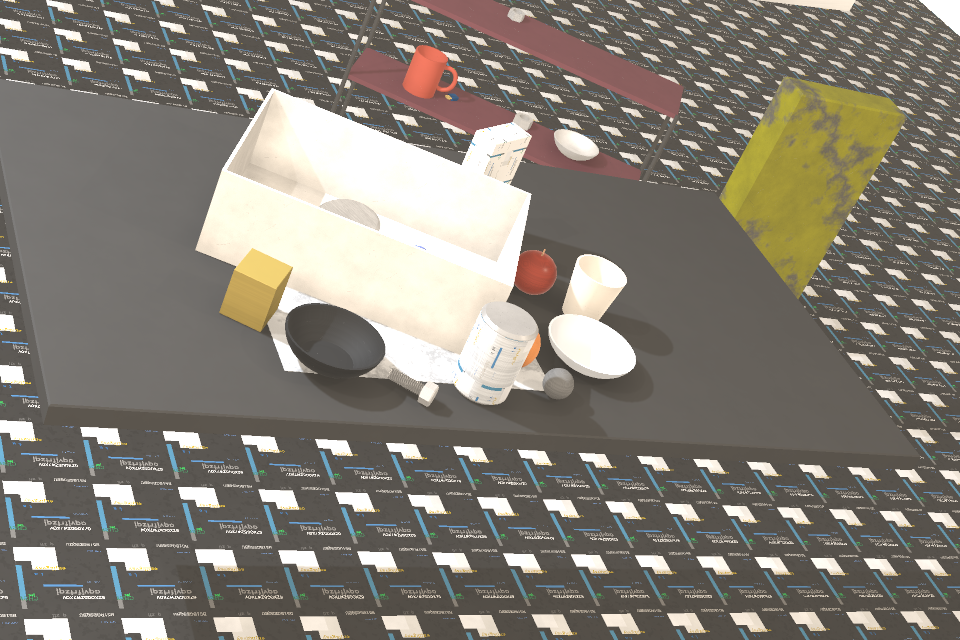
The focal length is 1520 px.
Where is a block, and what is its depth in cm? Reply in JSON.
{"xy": [255, 289], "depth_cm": 177.3}
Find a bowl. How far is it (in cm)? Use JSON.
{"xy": [333, 340], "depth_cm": 183.1}
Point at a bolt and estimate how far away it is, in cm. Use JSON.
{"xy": [415, 386], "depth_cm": 180.1}
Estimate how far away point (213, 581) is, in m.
2.590
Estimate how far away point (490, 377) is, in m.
1.824
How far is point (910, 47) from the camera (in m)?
6.773
